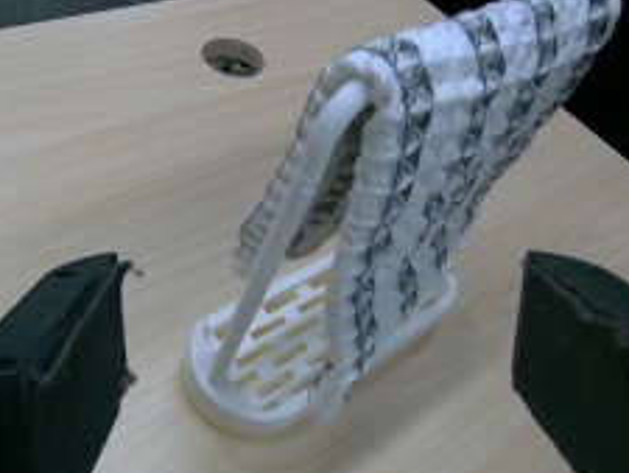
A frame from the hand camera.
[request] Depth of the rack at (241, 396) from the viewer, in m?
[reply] It's roughly 0.267 m from the lens.
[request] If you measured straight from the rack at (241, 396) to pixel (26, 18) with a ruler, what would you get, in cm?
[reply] Close to 140.6 cm.
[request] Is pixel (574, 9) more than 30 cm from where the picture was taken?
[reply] No
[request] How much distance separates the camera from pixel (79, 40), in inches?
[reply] Looks like 16.9 in.
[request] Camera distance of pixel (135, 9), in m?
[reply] Estimated at 0.471 m.
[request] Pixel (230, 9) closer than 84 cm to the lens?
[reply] Yes
